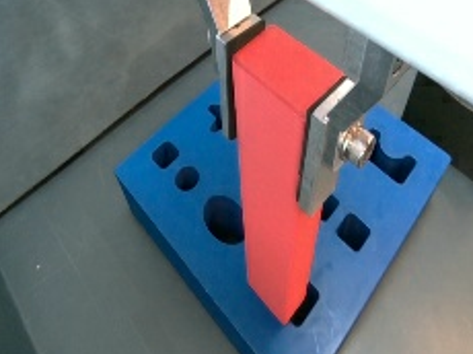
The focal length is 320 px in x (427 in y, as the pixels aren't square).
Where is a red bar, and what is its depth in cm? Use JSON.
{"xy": [278, 79], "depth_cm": 12.8}
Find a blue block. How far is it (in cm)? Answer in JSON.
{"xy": [171, 190], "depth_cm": 29.4}
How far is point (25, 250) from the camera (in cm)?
32.9
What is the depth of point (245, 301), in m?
0.246
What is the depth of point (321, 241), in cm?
26.7
